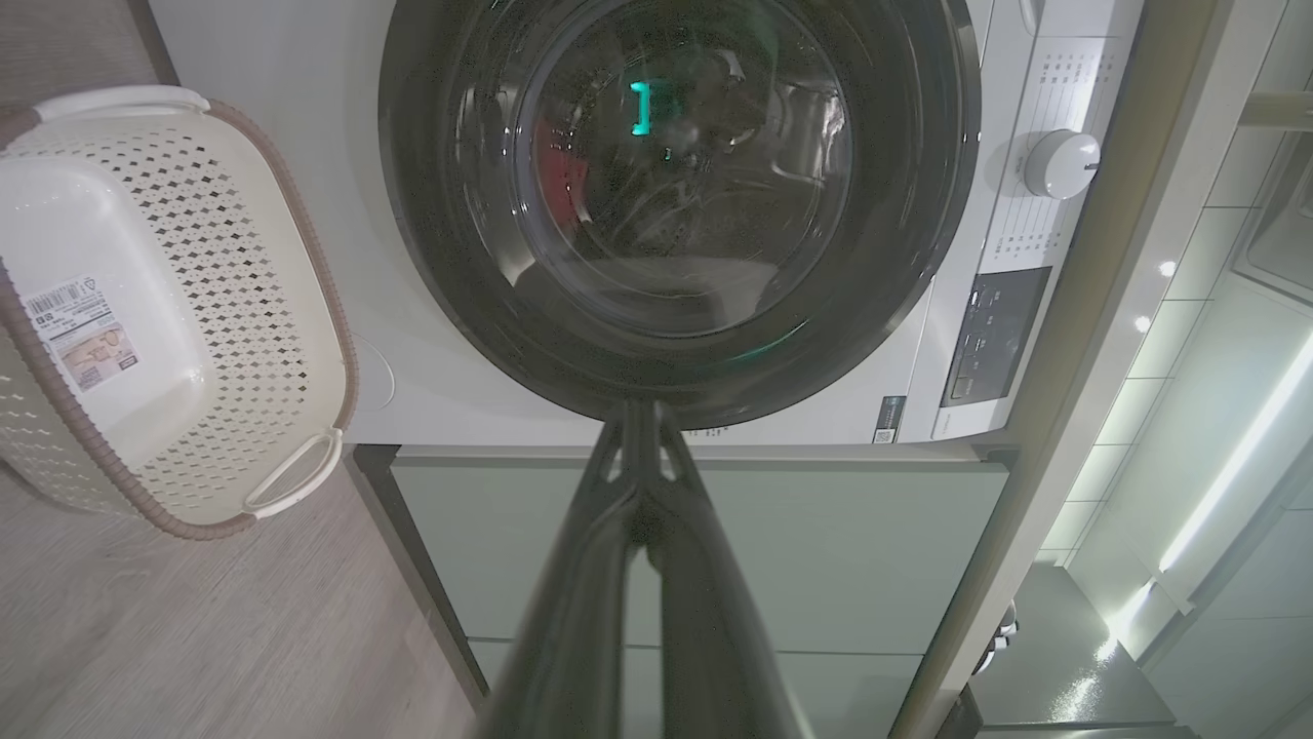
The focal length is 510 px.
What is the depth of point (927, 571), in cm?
72.6
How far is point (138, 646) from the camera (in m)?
0.426
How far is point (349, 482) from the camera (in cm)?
72.3
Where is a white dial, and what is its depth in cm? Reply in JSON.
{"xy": [1061, 161], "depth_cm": 41.5}
